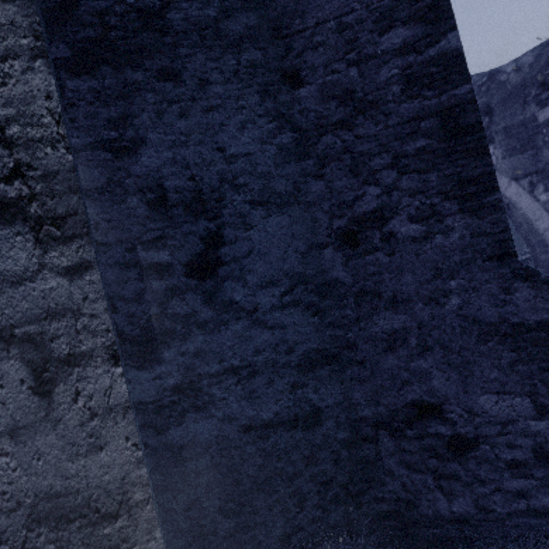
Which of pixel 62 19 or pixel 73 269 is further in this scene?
pixel 62 19

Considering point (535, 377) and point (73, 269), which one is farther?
point (535, 377)

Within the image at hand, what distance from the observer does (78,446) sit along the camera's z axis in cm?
119

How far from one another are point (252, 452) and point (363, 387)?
114 cm

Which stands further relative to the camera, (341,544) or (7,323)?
(341,544)

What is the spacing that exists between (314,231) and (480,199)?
136 centimetres

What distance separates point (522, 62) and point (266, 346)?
509 centimetres

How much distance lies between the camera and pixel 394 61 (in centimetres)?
378

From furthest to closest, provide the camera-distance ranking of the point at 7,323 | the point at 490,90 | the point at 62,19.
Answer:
the point at 490,90 > the point at 62,19 > the point at 7,323

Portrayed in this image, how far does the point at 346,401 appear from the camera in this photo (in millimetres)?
4215

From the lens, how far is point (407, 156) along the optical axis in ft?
12.7

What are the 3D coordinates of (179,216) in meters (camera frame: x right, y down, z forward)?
(-0.81, -0.50, 3.71)

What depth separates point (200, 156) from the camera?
378cm

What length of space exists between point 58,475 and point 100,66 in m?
3.33

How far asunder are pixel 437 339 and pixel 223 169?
232 cm

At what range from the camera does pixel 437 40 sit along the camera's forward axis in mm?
3666

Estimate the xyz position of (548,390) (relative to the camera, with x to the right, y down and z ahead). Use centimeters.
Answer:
(212, 90, 378)

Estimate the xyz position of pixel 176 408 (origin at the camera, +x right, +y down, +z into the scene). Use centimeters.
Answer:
(-82, 110, 368)

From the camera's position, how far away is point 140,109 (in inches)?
142

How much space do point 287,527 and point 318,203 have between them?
2837mm

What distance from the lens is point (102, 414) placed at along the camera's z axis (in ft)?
3.98

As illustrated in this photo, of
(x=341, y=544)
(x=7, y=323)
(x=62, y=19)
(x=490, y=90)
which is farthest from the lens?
(x=490, y=90)

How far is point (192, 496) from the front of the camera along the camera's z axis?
12.2 feet
